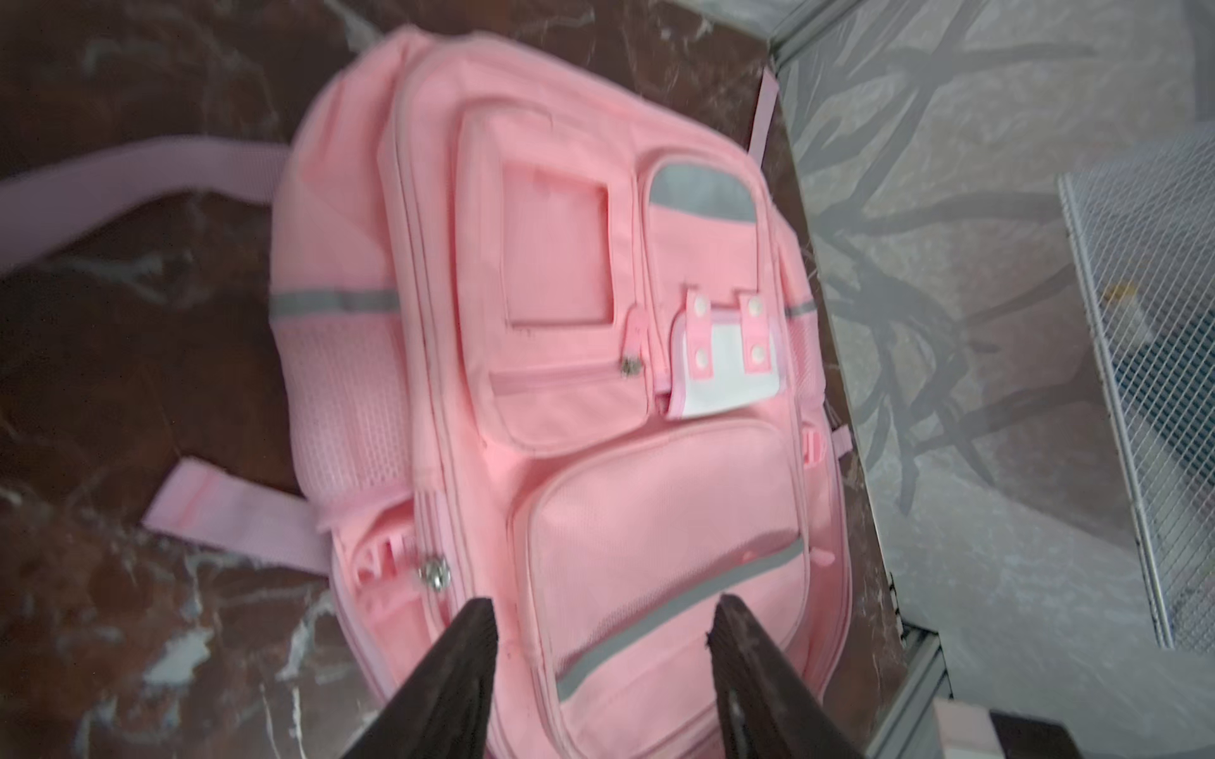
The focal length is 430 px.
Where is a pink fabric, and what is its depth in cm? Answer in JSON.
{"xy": [212, 510], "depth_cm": 17.8}
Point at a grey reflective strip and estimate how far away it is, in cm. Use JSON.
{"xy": [690, 188], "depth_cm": 28.6}
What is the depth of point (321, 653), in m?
0.195
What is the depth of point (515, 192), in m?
0.216
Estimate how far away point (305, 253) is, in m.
0.162
